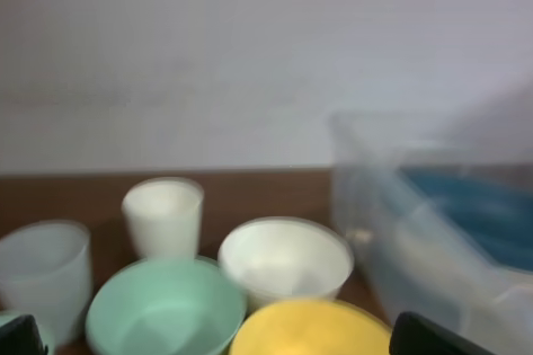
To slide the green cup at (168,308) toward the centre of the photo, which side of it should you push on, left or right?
Left.
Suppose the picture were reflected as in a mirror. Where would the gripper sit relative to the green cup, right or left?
Left.
